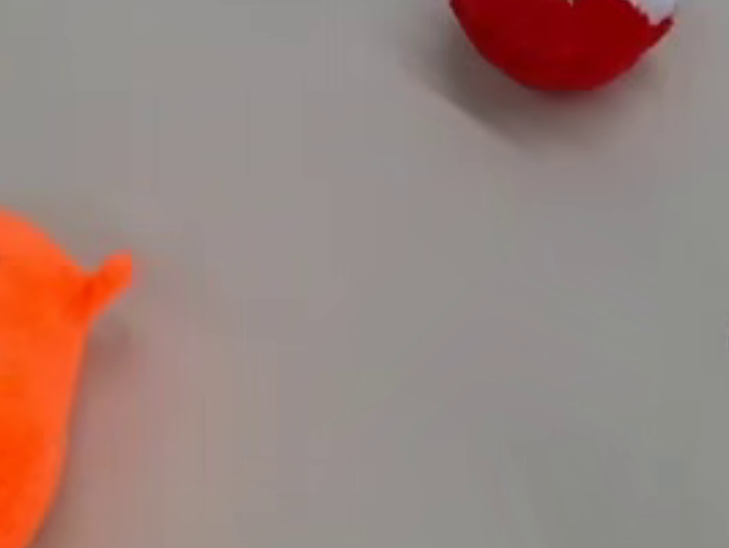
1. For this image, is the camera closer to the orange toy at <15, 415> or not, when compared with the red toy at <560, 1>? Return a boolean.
true
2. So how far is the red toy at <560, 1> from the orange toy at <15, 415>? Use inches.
It's about 6.3 inches.
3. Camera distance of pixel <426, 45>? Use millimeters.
Depth: 305 millimeters.
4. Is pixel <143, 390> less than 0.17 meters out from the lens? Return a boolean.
false
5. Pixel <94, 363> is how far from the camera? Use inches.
It's 9.9 inches away.
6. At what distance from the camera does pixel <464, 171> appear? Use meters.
Maybe 0.281 meters.
